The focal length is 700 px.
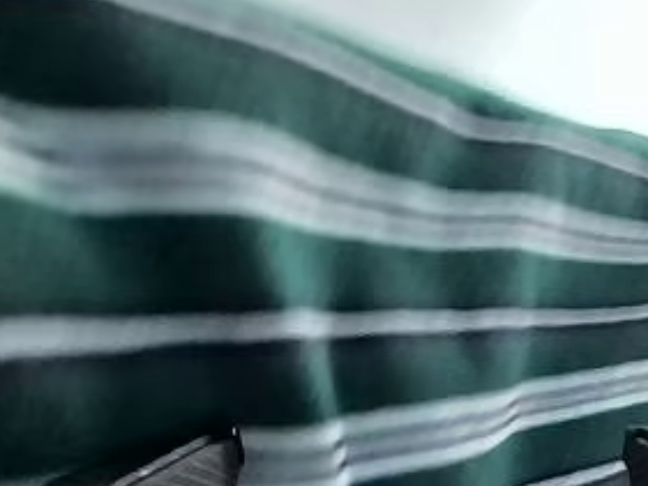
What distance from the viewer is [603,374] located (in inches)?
6.24

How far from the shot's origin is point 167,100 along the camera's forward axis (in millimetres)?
99

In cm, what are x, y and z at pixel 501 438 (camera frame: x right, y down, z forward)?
(3.5, 3.8, 13.2)

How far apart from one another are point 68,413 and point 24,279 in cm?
1.6

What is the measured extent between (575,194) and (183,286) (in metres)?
0.093

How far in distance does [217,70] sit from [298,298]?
0.031m

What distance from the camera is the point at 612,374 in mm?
161

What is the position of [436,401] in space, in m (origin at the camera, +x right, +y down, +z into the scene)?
(0.020, 0.028, 0.121)

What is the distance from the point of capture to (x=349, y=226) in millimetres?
113

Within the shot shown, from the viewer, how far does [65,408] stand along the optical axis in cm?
8.7

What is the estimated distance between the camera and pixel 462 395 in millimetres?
124

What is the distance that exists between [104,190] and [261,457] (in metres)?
0.040

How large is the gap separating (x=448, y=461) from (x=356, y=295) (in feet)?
0.121

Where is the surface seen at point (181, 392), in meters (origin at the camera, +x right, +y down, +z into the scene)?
(-0.019, 0.020, 0.094)

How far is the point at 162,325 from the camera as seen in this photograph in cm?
9.4

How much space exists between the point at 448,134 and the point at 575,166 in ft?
0.129

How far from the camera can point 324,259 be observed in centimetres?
10.8

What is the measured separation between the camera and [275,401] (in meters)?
0.100
